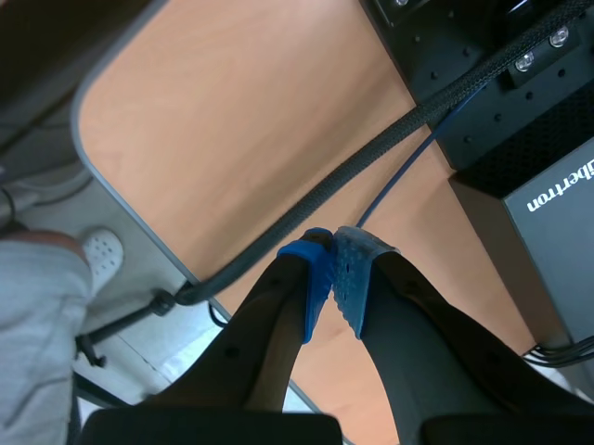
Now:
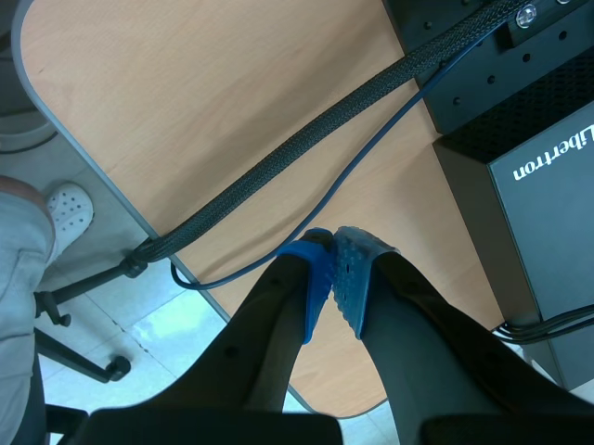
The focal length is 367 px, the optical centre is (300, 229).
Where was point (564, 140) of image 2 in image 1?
[573, 172]
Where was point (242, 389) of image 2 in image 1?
on the gripper
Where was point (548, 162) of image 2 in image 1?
[559, 193]
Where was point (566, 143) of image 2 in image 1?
[575, 174]
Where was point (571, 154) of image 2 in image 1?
[580, 184]
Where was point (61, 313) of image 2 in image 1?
[98, 355]
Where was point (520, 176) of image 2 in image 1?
[534, 208]
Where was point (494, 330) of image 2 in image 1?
[526, 354]
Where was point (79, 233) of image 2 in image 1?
[110, 275]
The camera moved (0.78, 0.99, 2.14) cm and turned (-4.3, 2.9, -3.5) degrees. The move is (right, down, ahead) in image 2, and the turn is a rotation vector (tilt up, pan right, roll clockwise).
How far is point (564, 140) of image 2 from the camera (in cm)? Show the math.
Match in image 1: (573, 172)
Lens distortion: small
Corrected for the turn = (573, 172) rotated by (4.3, -2.9, 3.5) degrees = (552, 162)
Disparity in y = 162 - 140 = 22 px
Pixels from centre = 162 - 229 = -67 px
Depth = (focal length * move down - pixels from centre * move ahead) / disparity = (367 * 0.99 - (-67) * 2.14) / 22 = (363.33 - (-143.38)) / 22 = 506.71 / 22 = 23.0 cm
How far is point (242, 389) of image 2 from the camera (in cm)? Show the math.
Match in image 1: it moves with the camera, so can't triangulate
Estimated depth: about 6.0 cm
